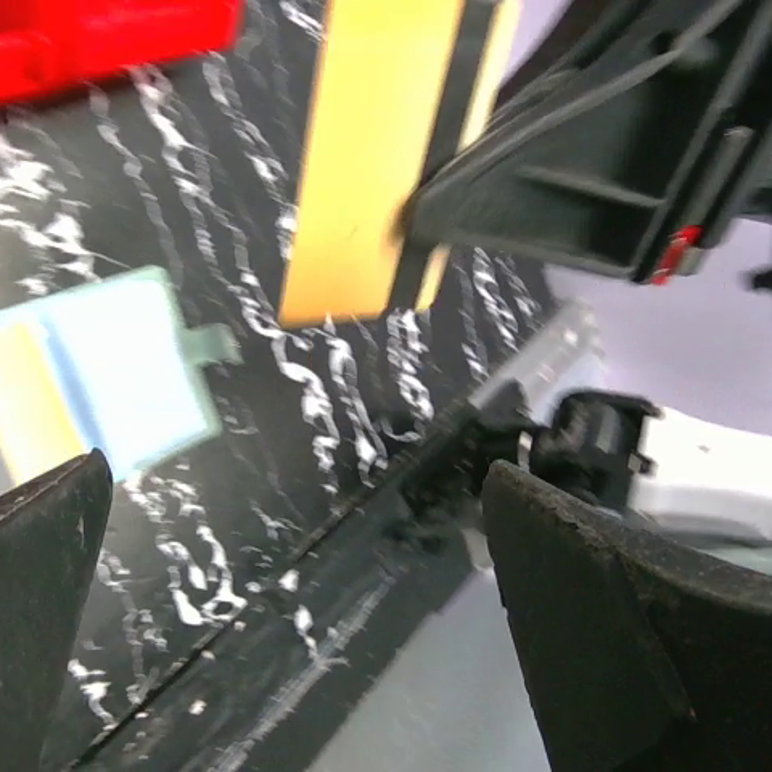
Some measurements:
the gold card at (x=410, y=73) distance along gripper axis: 7.7 centimetres
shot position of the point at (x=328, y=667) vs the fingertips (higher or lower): lower
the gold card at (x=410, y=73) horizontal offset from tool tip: right: 2.8 centimetres
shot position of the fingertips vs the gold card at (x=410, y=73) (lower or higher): lower
